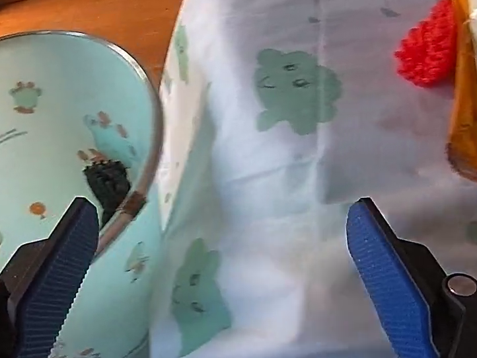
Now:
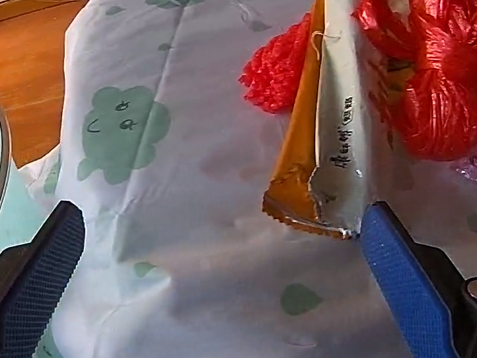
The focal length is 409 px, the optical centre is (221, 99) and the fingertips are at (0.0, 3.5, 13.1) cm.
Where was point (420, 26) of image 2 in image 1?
out of view
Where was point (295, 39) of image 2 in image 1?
[448, 24]
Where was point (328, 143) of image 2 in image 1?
out of view
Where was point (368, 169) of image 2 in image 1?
out of view
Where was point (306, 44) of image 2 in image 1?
[457, 29]
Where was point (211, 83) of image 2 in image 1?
[365, 56]
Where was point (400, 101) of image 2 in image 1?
out of view
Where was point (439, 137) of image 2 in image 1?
out of view
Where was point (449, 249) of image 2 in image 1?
out of view
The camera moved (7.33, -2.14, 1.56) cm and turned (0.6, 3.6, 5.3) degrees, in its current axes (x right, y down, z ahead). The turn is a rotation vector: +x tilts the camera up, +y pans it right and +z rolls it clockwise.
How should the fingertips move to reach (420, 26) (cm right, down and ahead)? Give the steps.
Match in image 1: out of view, so can't triangulate
Depth ≈ 16.2 cm
Right of the camera ≈ 8.7 cm
Down from the camera ≈ -3.2 cm
From the fingertips = (right, down, depth) − fingertips = (8.7, -3.2, 16.2) − (0.0, 3.5, 13.1) = (8.7, -6.7, 3.1) cm
Between the fingers? no
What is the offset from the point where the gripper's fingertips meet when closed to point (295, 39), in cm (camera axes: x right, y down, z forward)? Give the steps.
Match in image 1: (448, 24)
Lens distortion: too large to triangulate
Depth ≈ 19.6 cm
Right of the camera = (x − centre x) × depth ÷ focal length = (295 − 221) × 19.6 ÷ 409 = 3.5 cm
Down from the camera = (y − centre y) × depth ÷ focal length = (39 − 99) × 19.6 ÷ 409 = -2.9 cm
From the fingertips = (right, down, depth) − fingertips = (3.5, -2.9, 19.6) − (0.0, 3.5, 13.1) = (3.5, -6.4, 6.5) cm
Between the fingers? no
